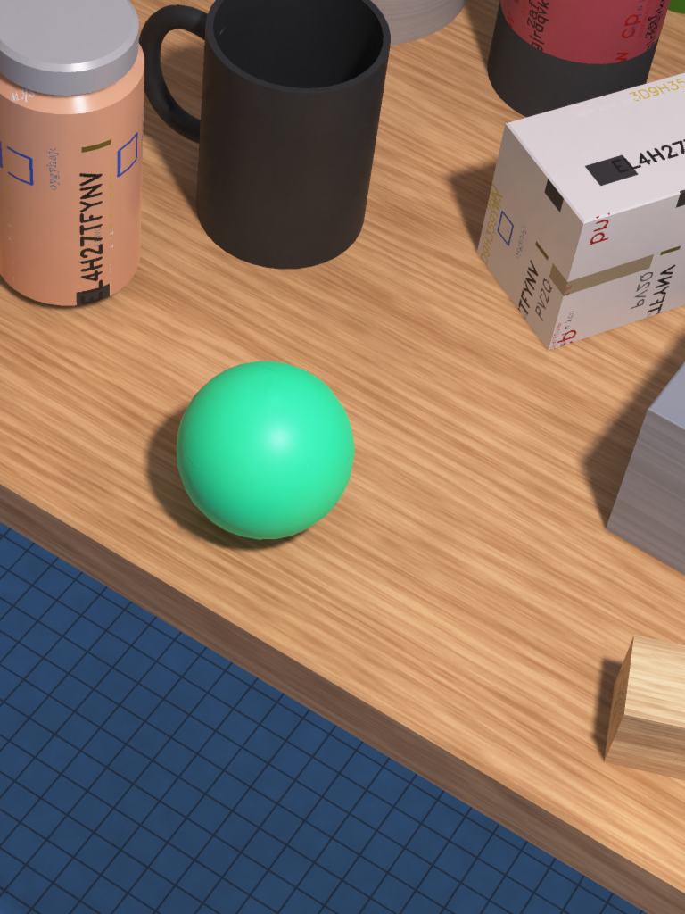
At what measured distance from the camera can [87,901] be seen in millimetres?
1438

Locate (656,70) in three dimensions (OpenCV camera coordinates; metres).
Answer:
(0.152, -0.188, 0.926)

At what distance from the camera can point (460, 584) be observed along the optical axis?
72.7cm

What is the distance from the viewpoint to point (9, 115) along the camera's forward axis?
2.340ft

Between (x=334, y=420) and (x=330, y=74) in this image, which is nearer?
(x=334, y=420)

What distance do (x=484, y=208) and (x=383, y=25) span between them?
4.49 inches

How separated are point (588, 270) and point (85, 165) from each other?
206 millimetres

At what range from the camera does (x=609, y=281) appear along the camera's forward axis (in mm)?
786

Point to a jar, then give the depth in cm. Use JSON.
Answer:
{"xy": [70, 147], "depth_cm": 71.8}

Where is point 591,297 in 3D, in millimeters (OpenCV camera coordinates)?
(103, -66, 789)

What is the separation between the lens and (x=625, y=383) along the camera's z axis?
799mm

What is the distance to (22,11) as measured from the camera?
70.8cm

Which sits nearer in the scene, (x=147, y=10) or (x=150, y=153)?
(x=150, y=153)

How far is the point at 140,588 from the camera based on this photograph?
2.395 feet

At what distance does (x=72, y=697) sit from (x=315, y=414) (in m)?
0.904

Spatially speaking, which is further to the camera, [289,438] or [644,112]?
[644,112]

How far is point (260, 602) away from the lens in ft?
2.339

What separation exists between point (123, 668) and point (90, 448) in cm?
83.9
